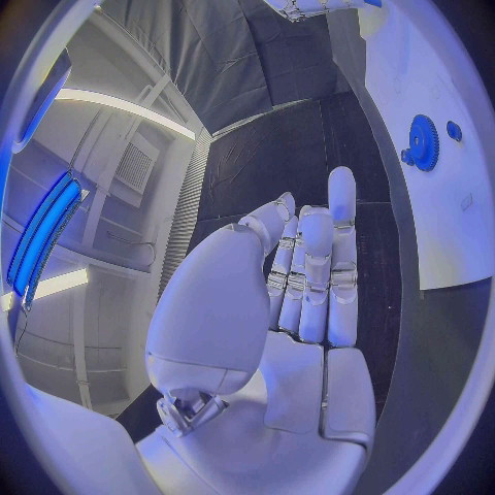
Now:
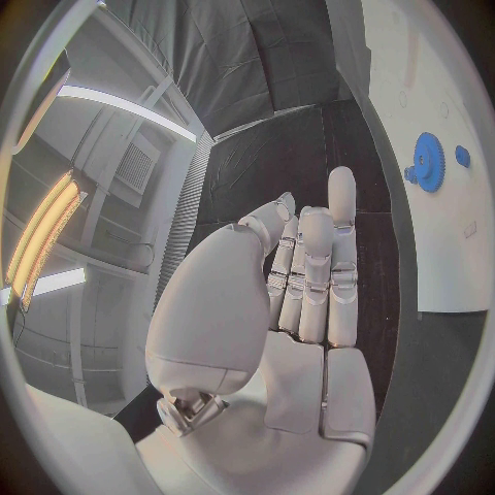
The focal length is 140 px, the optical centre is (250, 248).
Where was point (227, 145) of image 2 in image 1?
[226, 141]
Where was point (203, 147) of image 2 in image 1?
[202, 145]
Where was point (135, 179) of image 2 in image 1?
[135, 179]
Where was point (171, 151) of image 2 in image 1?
[170, 149]
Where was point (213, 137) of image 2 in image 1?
[212, 134]
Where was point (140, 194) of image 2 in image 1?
[140, 193]
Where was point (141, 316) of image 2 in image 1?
[144, 314]
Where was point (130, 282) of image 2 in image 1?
[132, 281]
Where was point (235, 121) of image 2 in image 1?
[234, 116]
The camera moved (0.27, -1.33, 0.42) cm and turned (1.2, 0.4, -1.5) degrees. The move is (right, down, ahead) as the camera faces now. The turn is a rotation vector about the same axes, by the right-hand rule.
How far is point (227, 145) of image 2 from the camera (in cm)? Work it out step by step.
Match in image 1: (226, 141)
Lens distortion: too large to triangulate
Depth by eye ≈ 124.5 cm
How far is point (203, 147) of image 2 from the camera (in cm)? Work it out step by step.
Match in image 1: (202, 145)
Lens distortion: too large to triangulate
Depth by eye ≈ 147.0 cm
